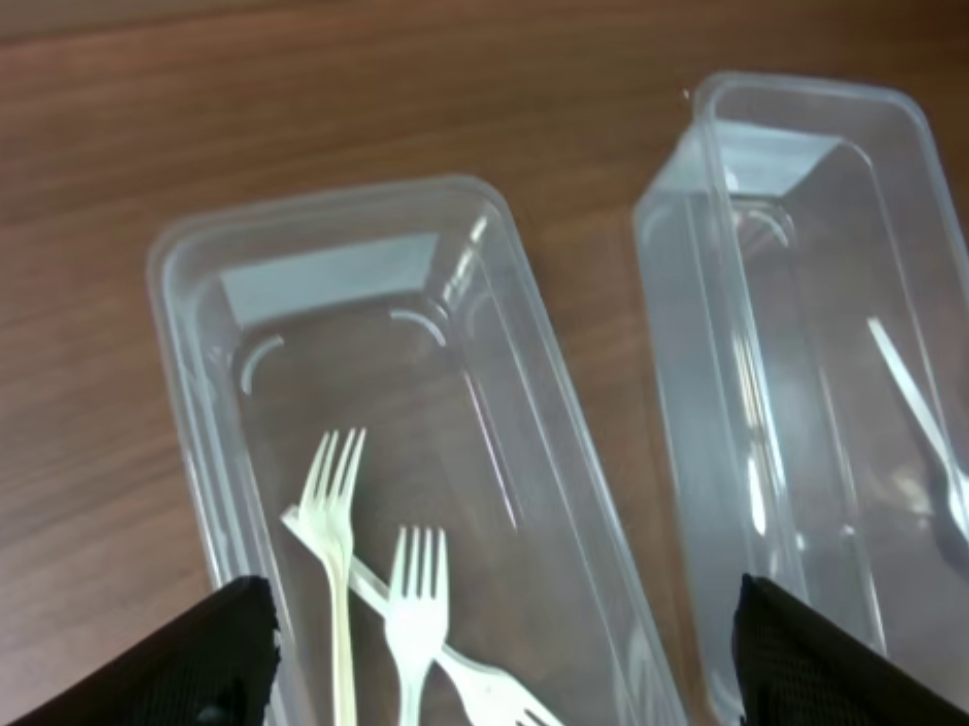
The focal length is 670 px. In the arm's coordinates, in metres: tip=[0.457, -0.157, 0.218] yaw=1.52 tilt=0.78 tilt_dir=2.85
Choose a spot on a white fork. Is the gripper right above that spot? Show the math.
White fork: pixel (417, 599)
Where the gripper would land: (389, 586)
Gap right in the image ≈ 0.013 m
Gap up in the image ≈ -0.005 m
Image right, in the arm's axes = (cos(yaw), sin(yaw)) = (cos(1.52), sin(1.52)) = (0.051, 0.999)
Image up, in the arm's axes = (-sin(yaw), cos(yaw)) = (-0.999, 0.051)
Move = gap right × image right + gap up × image up = 0.013 × (0.051, 0.999) + (-0.005) × (-0.999, 0.051) = (0.006, 0.013) m
New position = tip + move = (0.457, -0.157) + (0.006, 0.013) = (0.463, -0.144) m
Distance to move = √(0.006² + 0.013²) = 0.014 m
Lined up (within 0.02 m)? 0.014 < 0.02, so yes
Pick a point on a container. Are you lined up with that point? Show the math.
Container: pixel (798, 234)
Where the gripper would land: (389, 586)
Gap right in the image ≈ 0.240 m
Gap up in the image ≈ 0.211 m
Image right, in the arm's axes = (cos(yaw), sin(yaw)) = (cos(1.52), sin(1.52)) = (0.051, 0.999)
Image up, in the arm's axes = (-sin(yaw), cos(yaw)) = (-0.999, 0.051)
Move = gap right × image right + gap up × image up = 0.240 × (0.051, 0.999) + 0.211 × (-0.999, 0.051) = (-0.199, 0.251) m
New position = tip + move = (0.457, -0.157) + (-0.199, 0.251) = (0.258, 0.094) m
Distance to move = √((-0.199)² + 0.251²) = 0.320 m
Lined up (within 0.02 m)? 0.320 ≥ 0.02, so no
